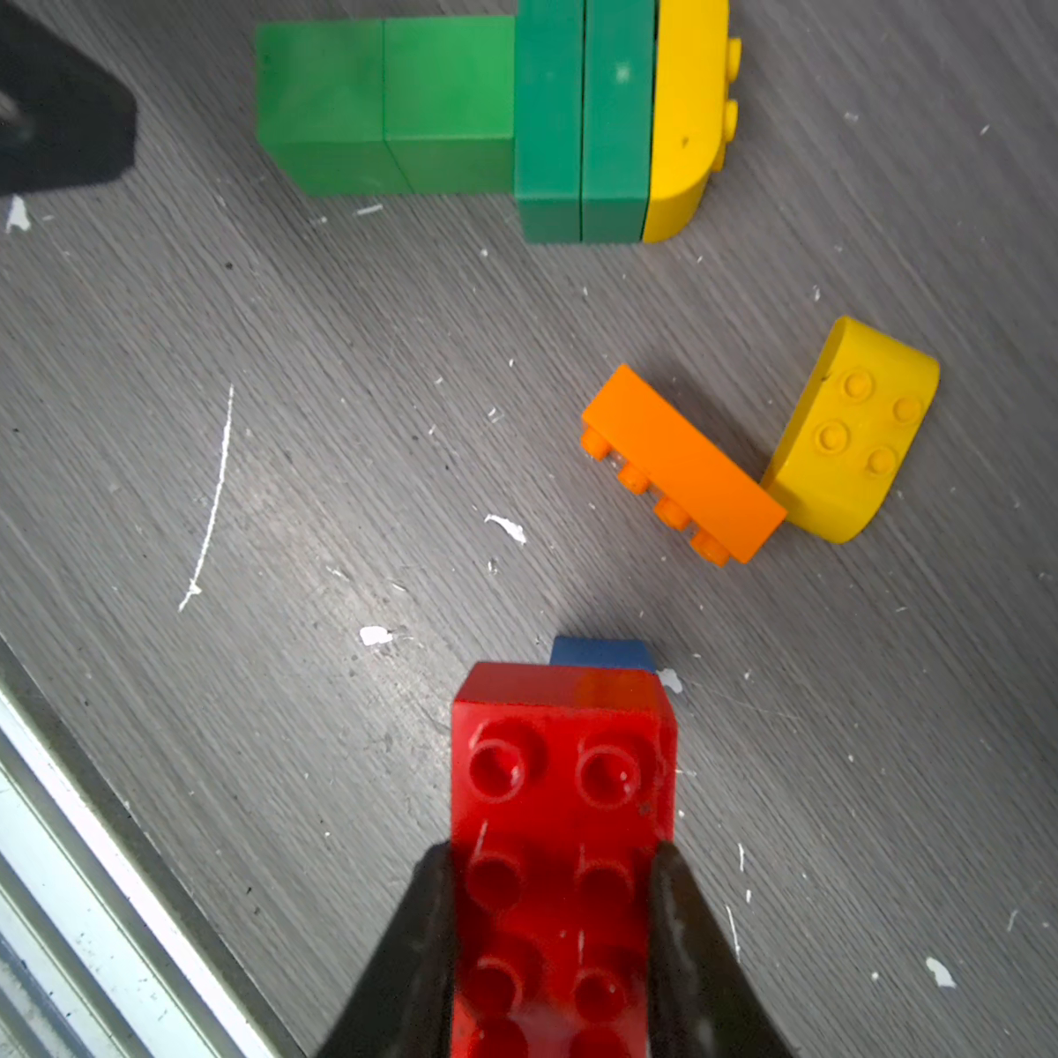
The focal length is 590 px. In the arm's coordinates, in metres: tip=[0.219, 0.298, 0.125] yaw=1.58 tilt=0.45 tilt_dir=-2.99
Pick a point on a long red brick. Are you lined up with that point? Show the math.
Long red brick: at (562, 779)
Where the gripper would land: (562, 872)
Offset right in the image ≈ 0.000 m
Offset up in the image ≈ 0.019 m
Image right, in the arm's axes = (cos(yaw), sin(yaw)) = (cos(1.58), sin(1.58)) = (-0.009, 1.000)
Image up, in the arm's axes = (-sin(yaw), cos(yaw)) = (-1.000, -0.009)
Move = offset right * image right + offset up * image up = 0.000 * (-0.009, 1.000) + 0.019 * (-1.000, -0.009) = (-0.019, 0.000) m
Target = tip + move = (0.219, 0.298) + (-0.019, 0.000) = (0.200, 0.298) m
Distance to move = sqrt((-0.019)^2 + 0.000^2) = 0.019 m
Lined up (within 0.02 m)? 0.019 < 0.02, so yes
